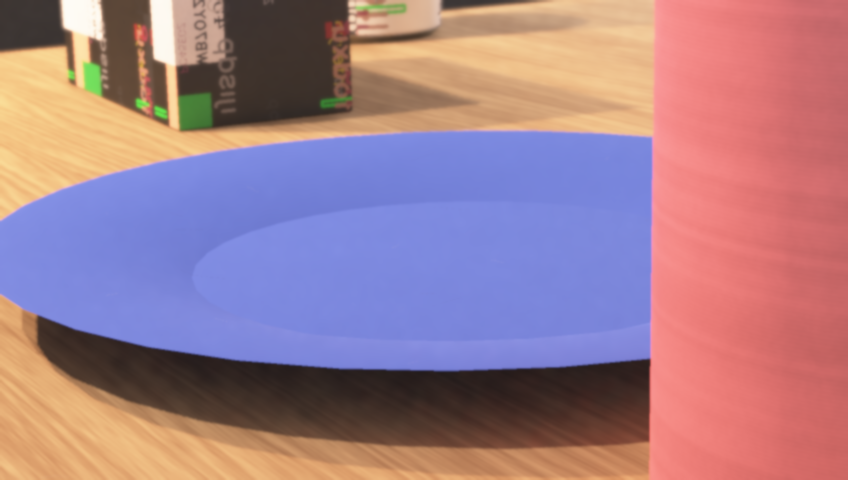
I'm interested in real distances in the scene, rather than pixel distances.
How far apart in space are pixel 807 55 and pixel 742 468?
0.059 metres

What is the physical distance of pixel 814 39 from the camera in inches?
8.81

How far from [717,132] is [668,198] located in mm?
18

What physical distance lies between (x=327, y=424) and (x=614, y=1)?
26.10 inches

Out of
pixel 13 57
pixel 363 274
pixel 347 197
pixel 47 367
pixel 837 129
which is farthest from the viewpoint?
pixel 13 57

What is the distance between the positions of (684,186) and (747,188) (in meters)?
0.014

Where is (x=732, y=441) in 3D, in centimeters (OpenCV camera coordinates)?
(4.3, 2.8, 24.6)

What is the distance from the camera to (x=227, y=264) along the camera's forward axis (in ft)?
1.360

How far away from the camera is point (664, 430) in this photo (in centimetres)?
26.3

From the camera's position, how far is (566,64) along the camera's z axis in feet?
2.409

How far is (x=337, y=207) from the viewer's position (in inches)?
18.38

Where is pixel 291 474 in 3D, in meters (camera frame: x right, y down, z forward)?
(-0.022, 0.040, 0.296)

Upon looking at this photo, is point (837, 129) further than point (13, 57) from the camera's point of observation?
No

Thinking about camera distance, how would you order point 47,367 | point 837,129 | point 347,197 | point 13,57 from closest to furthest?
point 837,129 < point 47,367 < point 347,197 < point 13,57

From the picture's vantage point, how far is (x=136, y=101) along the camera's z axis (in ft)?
2.096

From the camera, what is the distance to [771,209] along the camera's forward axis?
23.3 centimetres

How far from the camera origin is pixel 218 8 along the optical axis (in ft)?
1.971

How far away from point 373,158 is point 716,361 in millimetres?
257

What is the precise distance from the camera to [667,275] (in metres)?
0.257

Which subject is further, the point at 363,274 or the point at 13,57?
the point at 13,57

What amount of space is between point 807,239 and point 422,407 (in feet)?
0.372

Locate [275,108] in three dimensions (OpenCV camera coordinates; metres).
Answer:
(-0.052, -0.046, 0.619)
